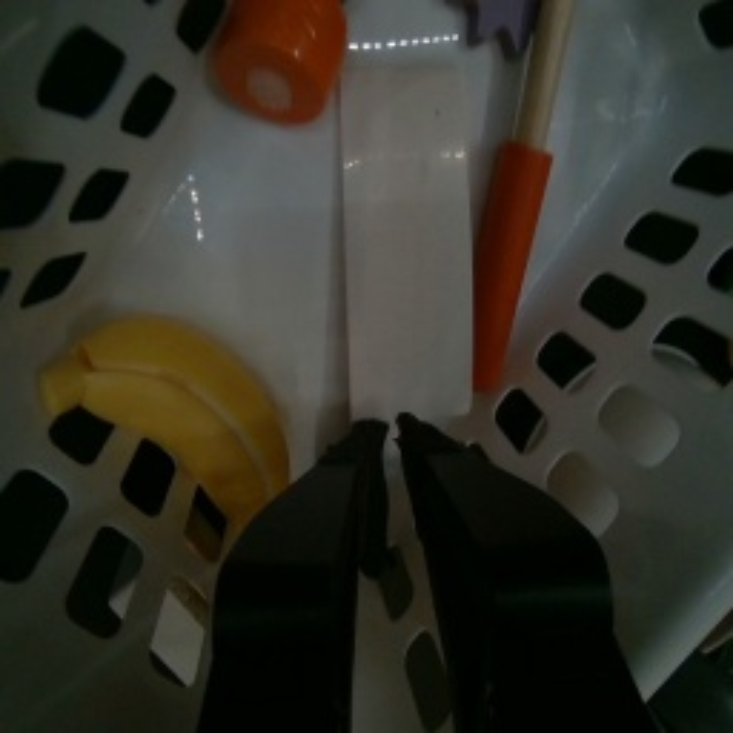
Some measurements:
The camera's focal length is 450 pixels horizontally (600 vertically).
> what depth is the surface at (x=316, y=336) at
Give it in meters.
0.177 m
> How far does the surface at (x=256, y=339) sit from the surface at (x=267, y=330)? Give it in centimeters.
0.5 cm
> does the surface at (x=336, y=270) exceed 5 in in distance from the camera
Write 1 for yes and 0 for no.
1
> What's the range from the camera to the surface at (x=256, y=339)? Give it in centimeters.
17.5 cm
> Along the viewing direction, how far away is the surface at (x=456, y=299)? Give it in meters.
0.175 m
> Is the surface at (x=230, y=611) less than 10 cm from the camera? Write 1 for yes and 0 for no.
1
